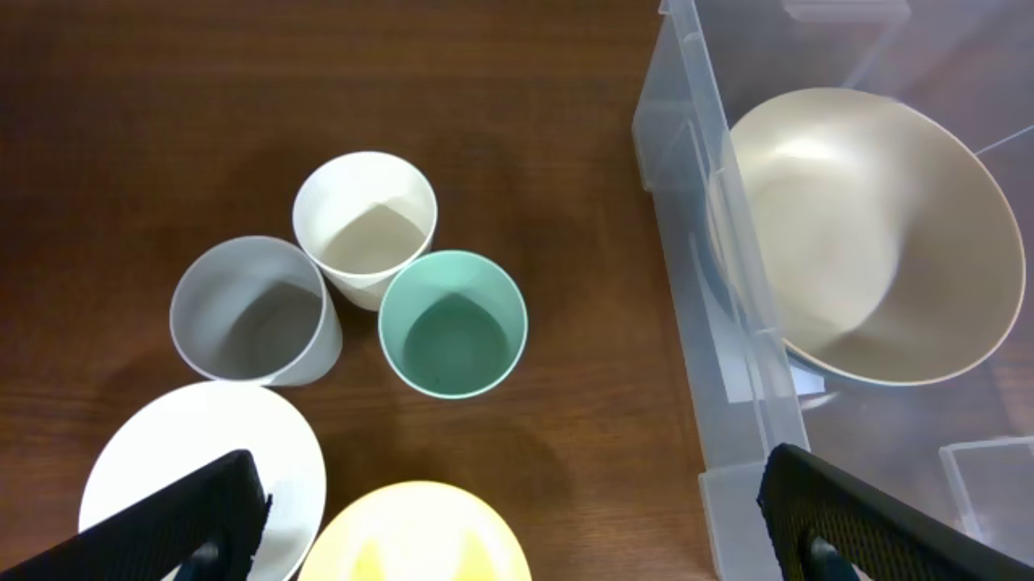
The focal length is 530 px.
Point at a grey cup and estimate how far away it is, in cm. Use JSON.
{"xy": [252, 317], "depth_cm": 32.3}
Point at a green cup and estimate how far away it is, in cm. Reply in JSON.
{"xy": [454, 313], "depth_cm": 34.3}
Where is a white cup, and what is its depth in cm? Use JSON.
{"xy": [364, 202], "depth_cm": 33.1}
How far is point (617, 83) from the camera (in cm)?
43.4
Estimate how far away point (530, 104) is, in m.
0.420
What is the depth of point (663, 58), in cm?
31.3
